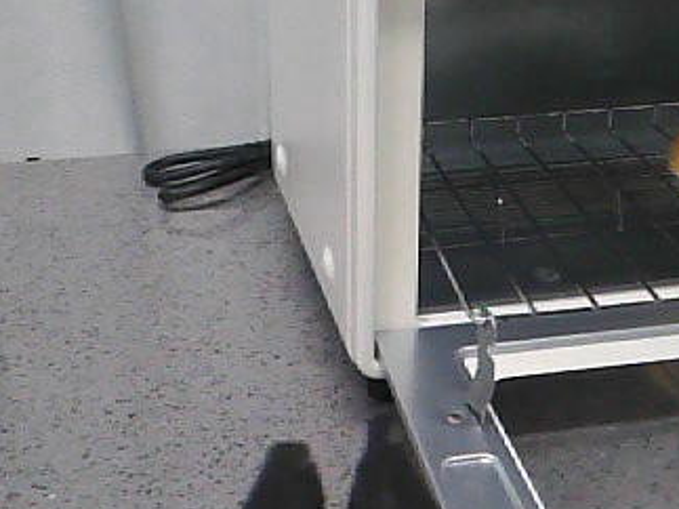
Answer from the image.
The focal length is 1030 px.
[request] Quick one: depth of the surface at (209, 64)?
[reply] Relative to the camera, the surface at (209, 64) sits at a depth of 696 mm.
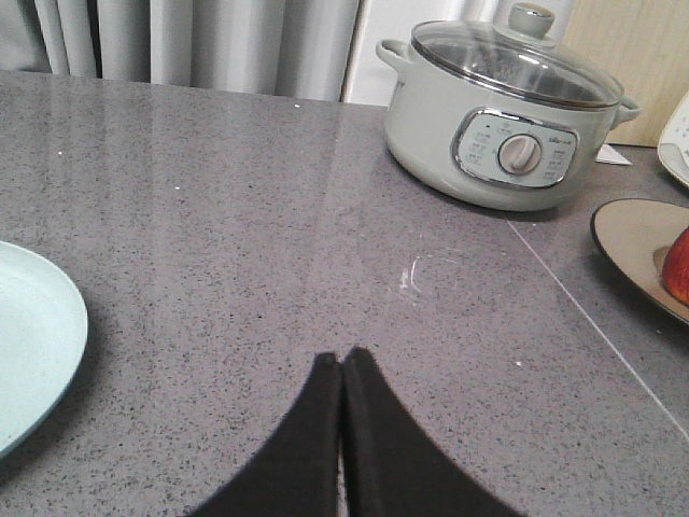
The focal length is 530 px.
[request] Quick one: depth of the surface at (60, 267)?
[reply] Relative to the camera, the surface at (60, 267) sits at a depth of 389 mm.
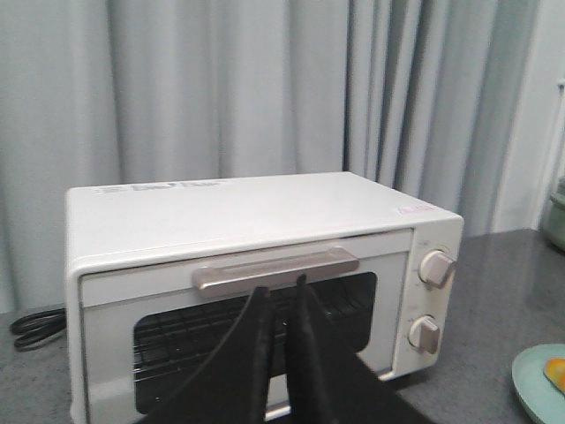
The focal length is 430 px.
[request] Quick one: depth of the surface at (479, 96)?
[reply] Relative to the camera, the surface at (479, 96) sits at a depth of 882 mm.
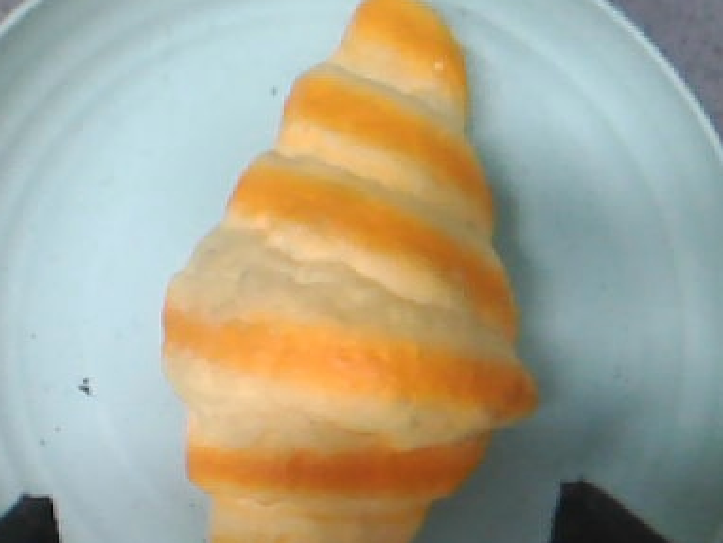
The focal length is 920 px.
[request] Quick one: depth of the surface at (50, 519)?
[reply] Relative to the camera, the surface at (50, 519) sits at a depth of 105 mm.
